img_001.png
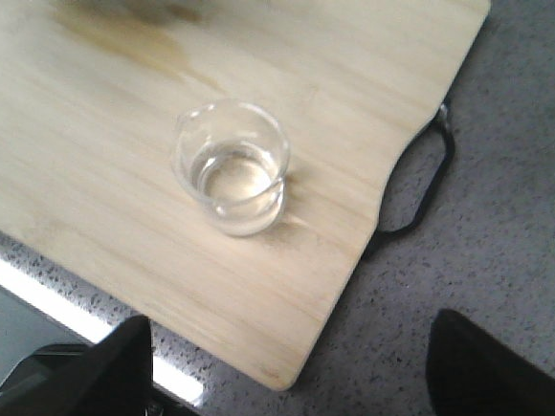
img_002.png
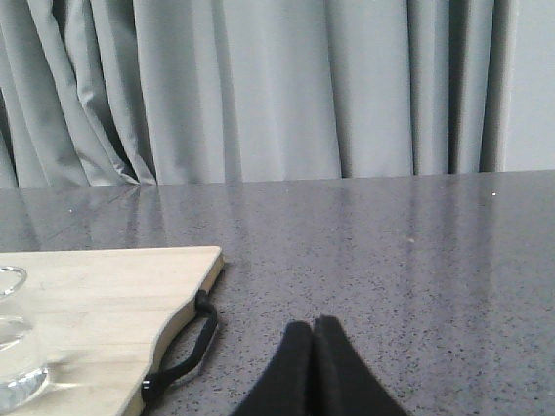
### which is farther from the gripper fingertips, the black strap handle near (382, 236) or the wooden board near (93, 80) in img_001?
wooden board

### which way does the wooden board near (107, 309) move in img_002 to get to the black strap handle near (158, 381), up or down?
down

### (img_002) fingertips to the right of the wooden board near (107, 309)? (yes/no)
Yes.

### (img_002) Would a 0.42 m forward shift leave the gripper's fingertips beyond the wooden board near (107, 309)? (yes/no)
Yes.

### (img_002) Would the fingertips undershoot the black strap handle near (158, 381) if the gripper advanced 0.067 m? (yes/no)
Yes.

